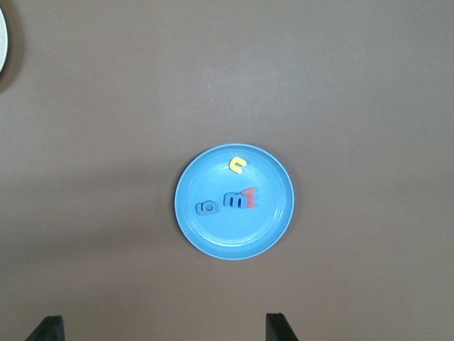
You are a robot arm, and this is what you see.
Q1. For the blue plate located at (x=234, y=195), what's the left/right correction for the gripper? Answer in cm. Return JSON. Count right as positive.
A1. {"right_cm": 9.4}

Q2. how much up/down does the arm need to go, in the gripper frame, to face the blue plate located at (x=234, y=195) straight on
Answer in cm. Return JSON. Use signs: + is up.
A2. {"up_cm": 0.9}

